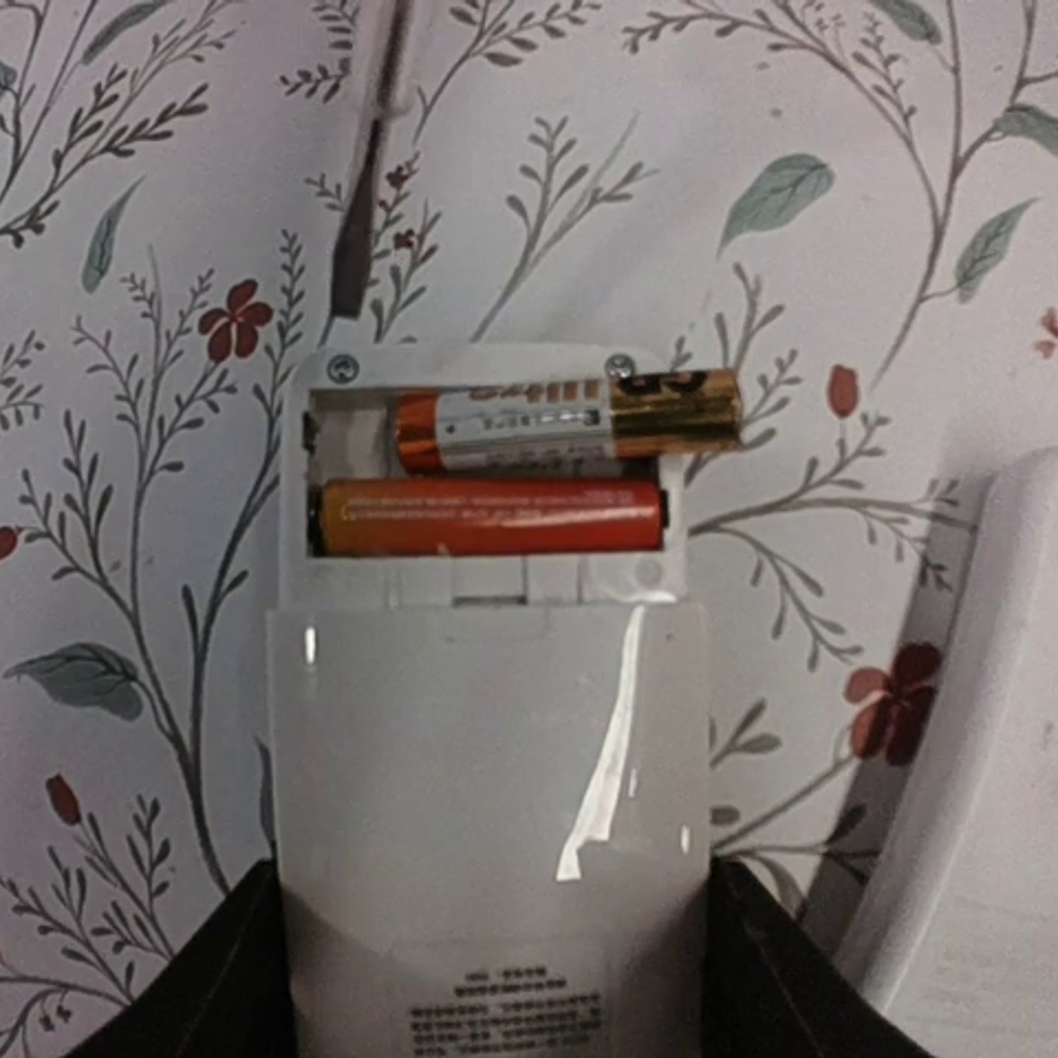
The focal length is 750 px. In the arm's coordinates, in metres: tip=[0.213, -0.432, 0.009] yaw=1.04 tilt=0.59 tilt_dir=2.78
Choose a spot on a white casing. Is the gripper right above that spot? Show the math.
White casing: at (490, 721)
Spot straight below the gripper: (499, 899)
Error right in the image ≈ 0.000 m
Error up in the image ≈ 0.027 m
Image right, in the arm's axes = (cos(yaw), sin(yaw)) = (cos(1.04), sin(1.04)) = (0.506, 0.862)
Image up, in the arm's axes = (-sin(yaw), cos(yaw)) = (-0.862, 0.506)
Move = error right × image right + error up × image up = 0.000 × (0.506, 0.862) + 0.027 × (-0.862, 0.506) = (-0.023, 0.014) m
New position = tip + move = (0.213, -0.432) + (-0.023, 0.014) = (0.190, -0.418) m
Distance to move = √((-0.023)² + 0.014²) = 0.027 m
Lined up (within 0.02 m)? 0.027 ≥ 0.02, so no
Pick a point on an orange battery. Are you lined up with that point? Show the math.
Orange battery: at (382, 516)
Spot straight below the gripper: (499, 899)
Error right in the image ≈ -0.013 m
Error up in the image ≈ 0.052 m
Image right, in the arm's axes = (cos(yaw), sin(yaw)) = (cos(1.04), sin(1.04)) = (0.506, 0.862)
Image up, in the arm's axes = (-sin(yaw), cos(yaw)) = (-0.862, 0.506)
Move = error right × image right + error up × image up = -0.013 × (0.506, 0.862) + 0.052 × (-0.862, 0.506) = (-0.051, 0.015) m
New position = tip + move = (0.213, -0.432) + (-0.051, 0.015) = (0.162, -0.417) m
Distance to move = √((-0.051)² + 0.015²) = 0.053 m
Lined up (within 0.02 m)? 0.053 ≥ 0.02, so no
